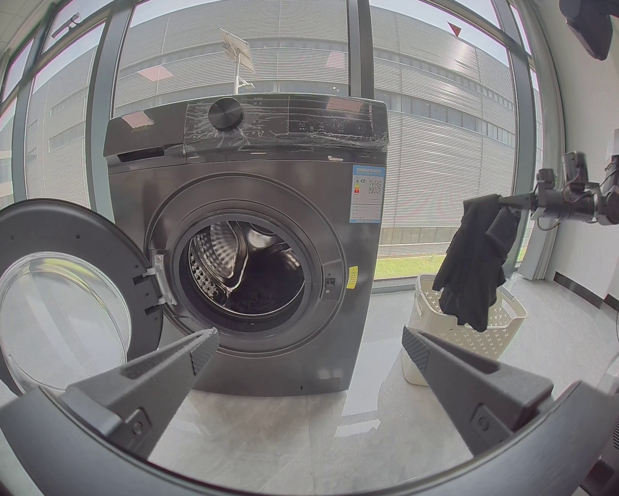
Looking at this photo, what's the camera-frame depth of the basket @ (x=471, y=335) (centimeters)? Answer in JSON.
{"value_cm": 46.6}

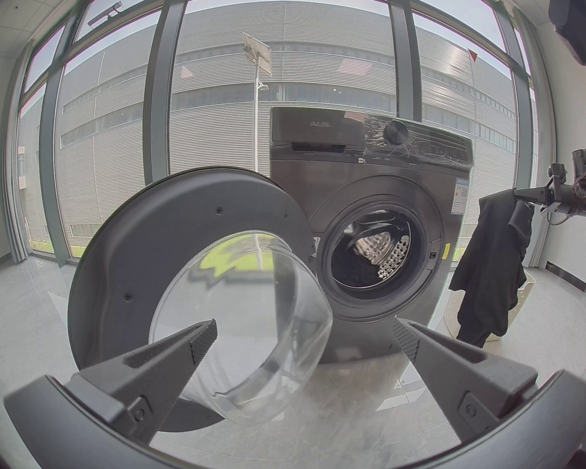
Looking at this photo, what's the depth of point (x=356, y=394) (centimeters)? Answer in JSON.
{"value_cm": 51.1}

